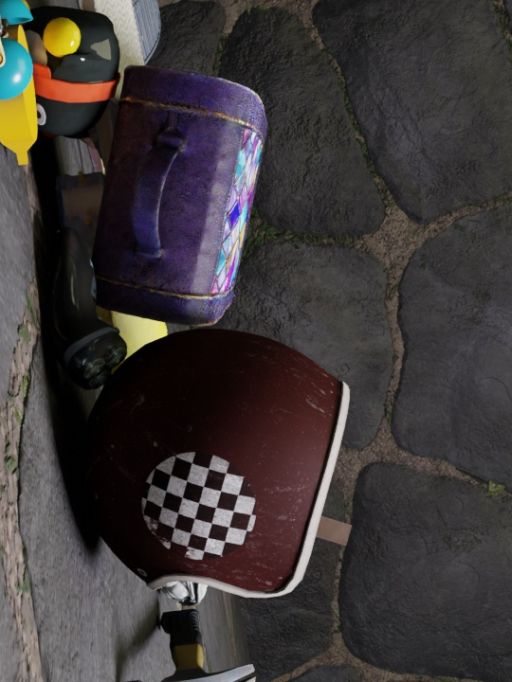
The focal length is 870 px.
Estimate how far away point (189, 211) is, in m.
0.73
